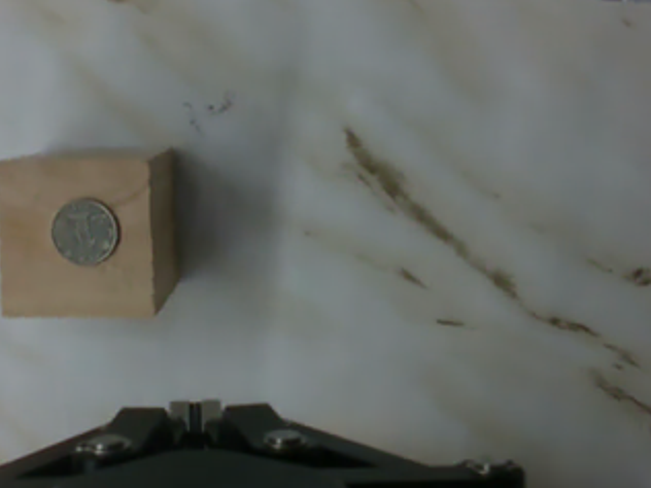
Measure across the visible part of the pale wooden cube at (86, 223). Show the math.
Actual size ≈ 6.0 cm
Opposite edges: (83, 154), (91, 316)
Apparent size = √((91 − 83)² + (316 − 154)²) = 162 px
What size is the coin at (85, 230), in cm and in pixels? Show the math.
Actual size ≈ 2.4 cm
Opposite edges: (85, 198), (85, 264)
Apparent size = 264 − 198 = 66 px
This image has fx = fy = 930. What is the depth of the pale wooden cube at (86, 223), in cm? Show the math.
Depth = focal length × actual size ÷ apparent size = 930 × 6.0 ÷ 162 = 34.4 cm
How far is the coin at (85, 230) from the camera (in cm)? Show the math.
Depth = focal length × actual size ÷ apparent size = 930 × 2.4 ÷ 66 = 33.8 cm
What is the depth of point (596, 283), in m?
0.379
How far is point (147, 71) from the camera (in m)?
0.396
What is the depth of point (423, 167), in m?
0.385
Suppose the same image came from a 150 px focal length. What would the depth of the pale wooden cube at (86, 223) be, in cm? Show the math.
Depth = focal length × actual size ÷ apparent size = 150 × 6.0 ÷ 162 = 5.6 cm
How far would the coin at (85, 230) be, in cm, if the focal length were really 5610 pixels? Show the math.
Depth = focal length × actual size ÷ apparent size = 5610 × 2.4 ÷ 66 = 204.0 cm
